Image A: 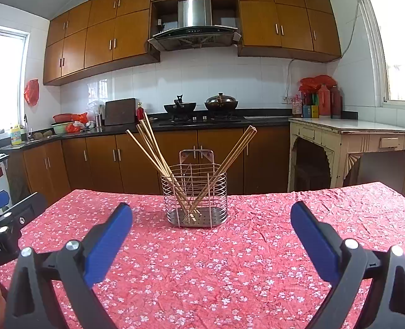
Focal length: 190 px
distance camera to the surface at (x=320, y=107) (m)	1.6
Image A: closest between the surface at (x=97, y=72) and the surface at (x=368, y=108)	surface at (x=368, y=108)
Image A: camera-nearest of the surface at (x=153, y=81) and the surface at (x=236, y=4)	surface at (x=236, y=4)
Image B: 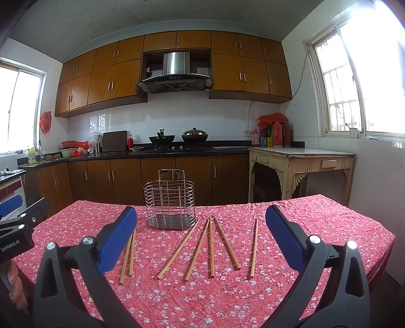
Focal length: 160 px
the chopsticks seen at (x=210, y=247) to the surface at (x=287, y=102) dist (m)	2.2
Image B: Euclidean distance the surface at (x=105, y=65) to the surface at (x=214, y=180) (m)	2.1
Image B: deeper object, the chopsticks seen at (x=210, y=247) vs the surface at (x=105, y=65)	surface at (x=105, y=65)
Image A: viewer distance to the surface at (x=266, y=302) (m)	0.2
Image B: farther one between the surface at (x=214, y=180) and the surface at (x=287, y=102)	surface at (x=287, y=102)
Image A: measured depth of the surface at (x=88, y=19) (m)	1.4
